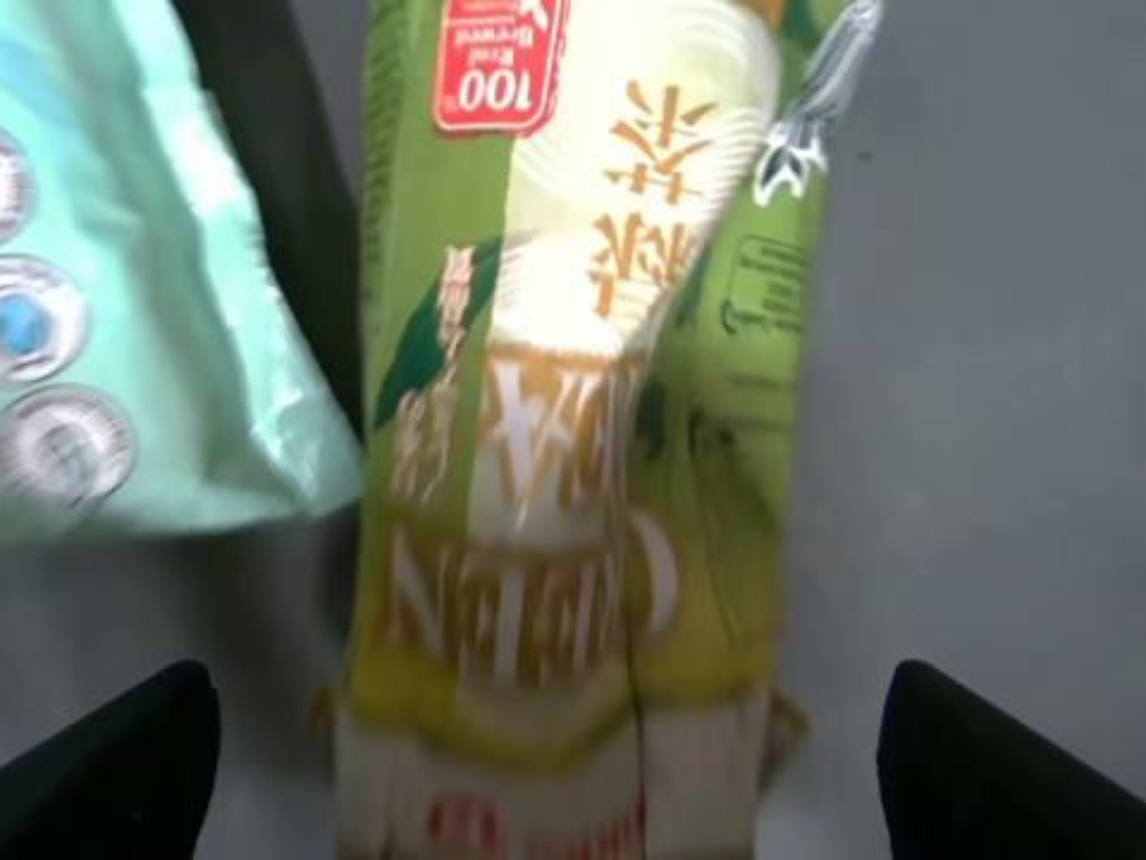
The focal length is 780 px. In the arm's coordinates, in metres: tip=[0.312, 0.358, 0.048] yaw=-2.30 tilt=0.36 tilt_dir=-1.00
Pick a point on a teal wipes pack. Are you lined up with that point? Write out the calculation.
Teal wipes pack: pixel (46, 383)
Going straight down, the gripper lands at: (527, 706)
Offset right in the picture: about -0.055 m
Offset up in the picture: about 0.039 m
Picture right, in the arm's axes = (cos(yaw), sin(yaw)) = (cos(-2.30), sin(-2.30)) = (-0.666, -0.746)
Picture up, in the arm's axes = (-sin(yaw), cos(yaw)) = (0.746, -0.666)
Move = offset right * picture right + offset up * picture up = -0.055 * (-0.666, -0.746) + 0.039 * (0.746, -0.666) = (0.066, 0.015) m
Goal = tip + move = (0.312, 0.358) + (0.066, 0.015) = (0.378, 0.373) m
Distance to move = sqrt(0.066^2 + 0.015^2) = 0.068 m
Lined up (within 0.02 m)? 0.068 >= 0.02, so no
